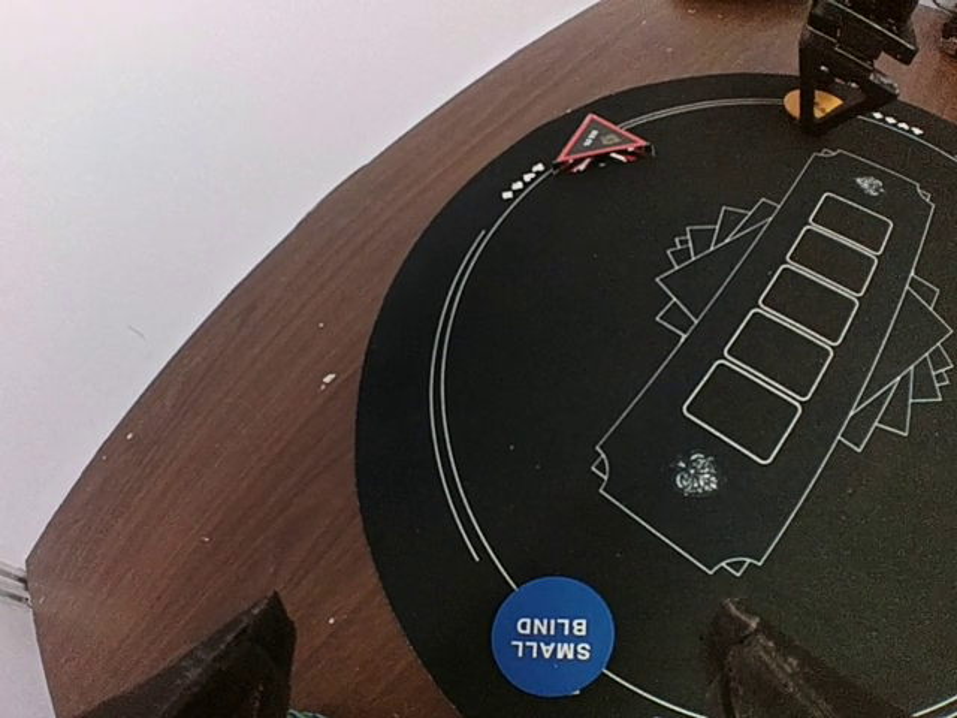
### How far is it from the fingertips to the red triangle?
approximately 12.2 inches

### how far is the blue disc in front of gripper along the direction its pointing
approximately 2.3 inches

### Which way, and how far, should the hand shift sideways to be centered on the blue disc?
0.9 inches right

